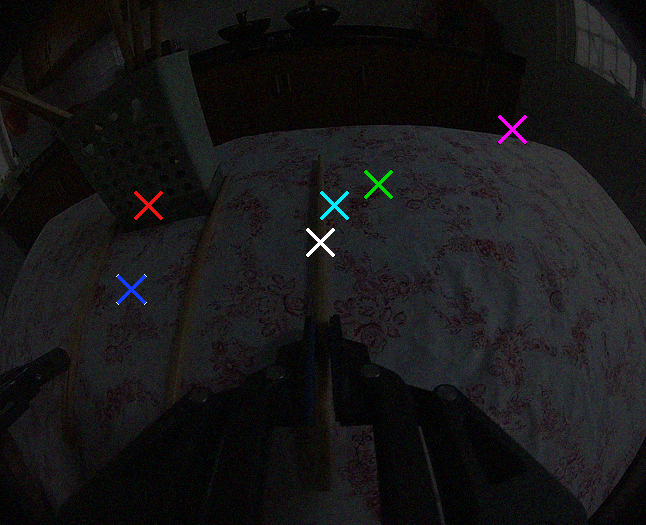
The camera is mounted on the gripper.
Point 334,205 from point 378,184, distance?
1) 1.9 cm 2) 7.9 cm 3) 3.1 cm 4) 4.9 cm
4) 4.9 cm
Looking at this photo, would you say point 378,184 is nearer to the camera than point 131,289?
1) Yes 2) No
2) No
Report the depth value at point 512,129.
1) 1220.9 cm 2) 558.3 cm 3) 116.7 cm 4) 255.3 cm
3) 116.7 cm
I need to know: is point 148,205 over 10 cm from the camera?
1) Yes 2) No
1) Yes
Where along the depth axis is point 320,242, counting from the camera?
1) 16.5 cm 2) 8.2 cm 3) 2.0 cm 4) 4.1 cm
1) 16.5 cm
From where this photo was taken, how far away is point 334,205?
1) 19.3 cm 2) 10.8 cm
1) 19.3 cm
